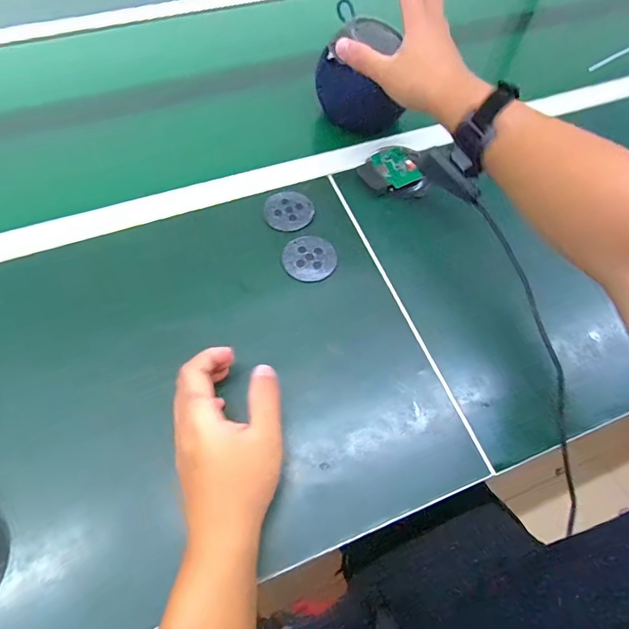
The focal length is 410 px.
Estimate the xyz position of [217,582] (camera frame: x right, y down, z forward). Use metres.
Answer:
(-0.067, 0.185, 0.286)

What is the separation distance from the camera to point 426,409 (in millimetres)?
413

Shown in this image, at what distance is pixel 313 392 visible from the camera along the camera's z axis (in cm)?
44.3

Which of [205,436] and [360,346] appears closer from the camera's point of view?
[205,436]

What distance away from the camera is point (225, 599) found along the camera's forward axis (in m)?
0.28

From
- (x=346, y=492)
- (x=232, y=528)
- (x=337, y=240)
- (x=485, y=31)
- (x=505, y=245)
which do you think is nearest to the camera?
(x=232, y=528)

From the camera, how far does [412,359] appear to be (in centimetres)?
43.8

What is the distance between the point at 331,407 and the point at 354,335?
86 millimetres

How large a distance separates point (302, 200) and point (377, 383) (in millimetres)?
250

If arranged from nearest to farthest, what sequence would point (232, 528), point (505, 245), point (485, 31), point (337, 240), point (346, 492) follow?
point (232, 528) → point (346, 492) → point (505, 245) → point (337, 240) → point (485, 31)

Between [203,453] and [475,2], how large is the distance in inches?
50.98

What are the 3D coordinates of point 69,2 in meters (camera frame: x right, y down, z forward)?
(-0.607, -0.774, 1.025)

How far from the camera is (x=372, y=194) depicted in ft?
1.72

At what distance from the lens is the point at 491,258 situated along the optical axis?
1.463ft

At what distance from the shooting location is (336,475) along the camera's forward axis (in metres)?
0.37

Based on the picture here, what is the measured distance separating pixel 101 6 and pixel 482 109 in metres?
1.08

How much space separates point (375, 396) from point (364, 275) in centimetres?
14.5

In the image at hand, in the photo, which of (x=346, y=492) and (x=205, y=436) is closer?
(x=205, y=436)

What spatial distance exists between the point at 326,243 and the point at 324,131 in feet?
0.95

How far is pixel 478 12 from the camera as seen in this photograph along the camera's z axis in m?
1.09

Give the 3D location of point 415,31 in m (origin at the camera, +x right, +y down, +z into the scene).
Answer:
(0.103, -0.288, 0.422)

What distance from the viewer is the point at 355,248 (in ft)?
1.64

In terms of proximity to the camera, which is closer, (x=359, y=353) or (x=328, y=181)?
(x=359, y=353)
